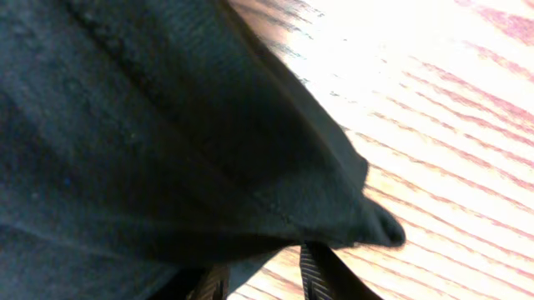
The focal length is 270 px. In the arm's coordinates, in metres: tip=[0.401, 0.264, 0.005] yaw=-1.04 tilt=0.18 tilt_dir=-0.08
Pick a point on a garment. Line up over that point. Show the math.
Garment: at (182, 166)
Going straight down, the gripper lands at: (262, 237)
Error right in the image ≈ -0.027 m
Error up in the image ≈ 0.029 m
Image right, in the arm's axes = (cos(yaw), sin(yaw)) = (cos(-1.04), sin(-1.04)) = (0.506, -0.862)
Image up, in the arm's axes = (-sin(yaw), cos(yaw)) = (0.862, 0.506)
Move = error right × image right + error up × image up = -0.027 × (0.506, -0.862) + 0.029 × (0.862, 0.506) = (0.011, 0.038) m
Target = tip + move = (0.401, 0.264) + (0.011, 0.038) = (0.412, 0.302) m
Distance to move = √(0.011² + 0.038²) = 0.040 m
Lined up before the move (within 0.02 m)? 0.040 ≥ 0.02, so no
